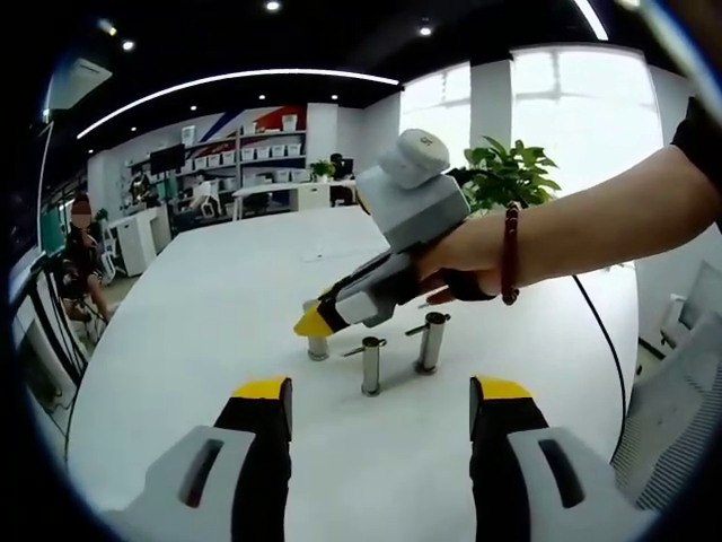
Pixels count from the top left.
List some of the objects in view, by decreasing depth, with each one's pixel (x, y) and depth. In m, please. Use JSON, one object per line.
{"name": "white storage bin", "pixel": [293, 149], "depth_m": 4.535}
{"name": "white storage bin", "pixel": [281, 175], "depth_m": 4.507}
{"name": "white storage bin", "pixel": [276, 150], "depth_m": 4.340}
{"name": "white storage bin", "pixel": [289, 122], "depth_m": 4.267}
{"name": "white storage bin", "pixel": [247, 154], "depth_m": 4.071}
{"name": "green potted plant", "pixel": [322, 171], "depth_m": 3.173}
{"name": "white desk", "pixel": [304, 195], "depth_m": 2.770}
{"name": "green potted plant", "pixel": [522, 160], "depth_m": 0.666}
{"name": "metal cylinder", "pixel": [317, 350], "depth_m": 0.239}
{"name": "metal cylinder", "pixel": [432, 337], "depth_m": 0.210}
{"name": "metal cylinder", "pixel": [370, 386], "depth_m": 0.200}

